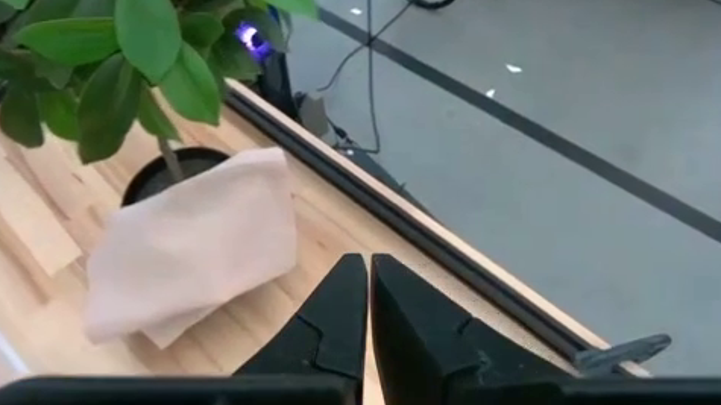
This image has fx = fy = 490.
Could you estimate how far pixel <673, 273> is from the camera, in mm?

1523 mm

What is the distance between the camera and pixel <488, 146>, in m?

1.781 m

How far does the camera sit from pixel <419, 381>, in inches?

2.9 in

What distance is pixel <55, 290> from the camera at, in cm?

50.1 cm

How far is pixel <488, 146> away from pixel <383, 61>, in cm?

58.0 cm

